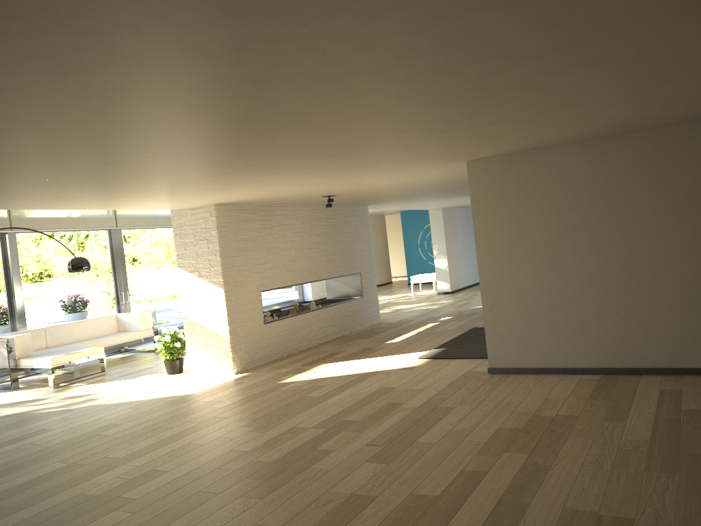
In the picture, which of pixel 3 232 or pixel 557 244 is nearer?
pixel 557 244

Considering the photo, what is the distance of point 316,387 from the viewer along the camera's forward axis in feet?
19.0

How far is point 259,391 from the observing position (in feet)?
19.3

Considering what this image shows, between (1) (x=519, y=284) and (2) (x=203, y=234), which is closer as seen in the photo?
(1) (x=519, y=284)

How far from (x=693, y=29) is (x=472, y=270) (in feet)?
42.6

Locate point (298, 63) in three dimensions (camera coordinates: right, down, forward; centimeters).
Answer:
(-18, -68, 215)

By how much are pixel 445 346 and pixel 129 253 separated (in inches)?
251

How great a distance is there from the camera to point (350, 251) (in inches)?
373

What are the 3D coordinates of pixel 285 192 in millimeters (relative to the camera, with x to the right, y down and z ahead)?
(-704, -671, 6533)

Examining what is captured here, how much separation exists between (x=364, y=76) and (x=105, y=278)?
29.7 ft

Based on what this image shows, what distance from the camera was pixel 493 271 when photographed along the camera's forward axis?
5.46 m

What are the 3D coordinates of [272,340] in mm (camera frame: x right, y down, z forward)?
(-967, 1064, 7552)

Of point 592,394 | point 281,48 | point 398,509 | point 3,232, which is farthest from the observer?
point 3,232

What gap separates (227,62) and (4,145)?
4.92ft

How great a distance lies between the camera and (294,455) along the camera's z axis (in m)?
3.90

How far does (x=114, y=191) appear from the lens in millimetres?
4925

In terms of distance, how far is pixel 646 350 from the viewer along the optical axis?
489 cm

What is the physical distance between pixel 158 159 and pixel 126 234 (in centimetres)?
764

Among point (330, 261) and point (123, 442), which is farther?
point (330, 261)

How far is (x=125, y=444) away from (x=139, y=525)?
1.61 metres

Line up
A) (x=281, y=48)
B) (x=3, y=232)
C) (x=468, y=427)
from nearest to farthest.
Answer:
(x=281, y=48) < (x=468, y=427) < (x=3, y=232)

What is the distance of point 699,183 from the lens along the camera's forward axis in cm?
463

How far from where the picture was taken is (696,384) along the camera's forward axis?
14.7ft
